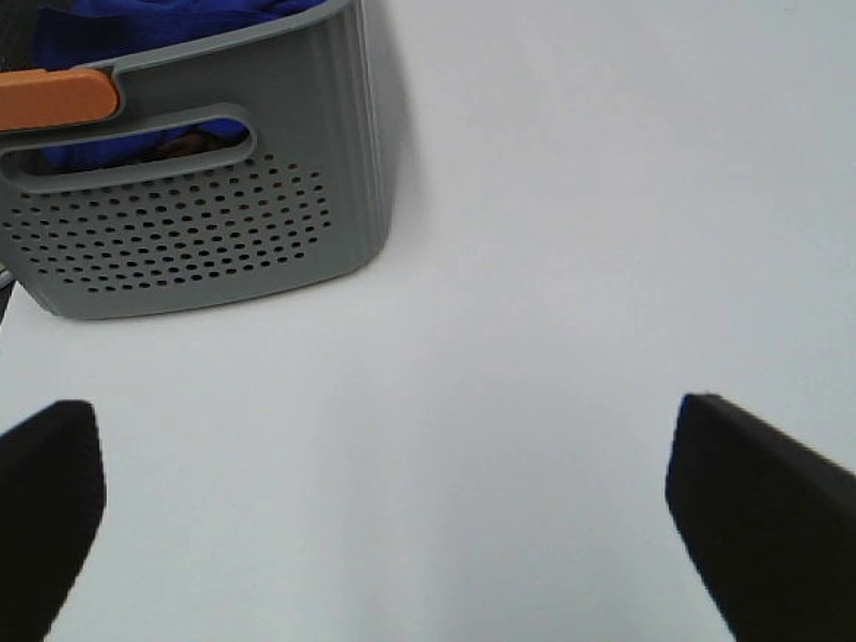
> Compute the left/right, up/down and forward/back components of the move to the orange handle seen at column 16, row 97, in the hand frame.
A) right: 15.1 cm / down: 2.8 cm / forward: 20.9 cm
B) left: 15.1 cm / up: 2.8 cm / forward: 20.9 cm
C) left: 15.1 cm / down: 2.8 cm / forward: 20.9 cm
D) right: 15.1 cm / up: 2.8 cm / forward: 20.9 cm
B)
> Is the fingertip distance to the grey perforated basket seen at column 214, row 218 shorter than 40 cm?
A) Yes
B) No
A)
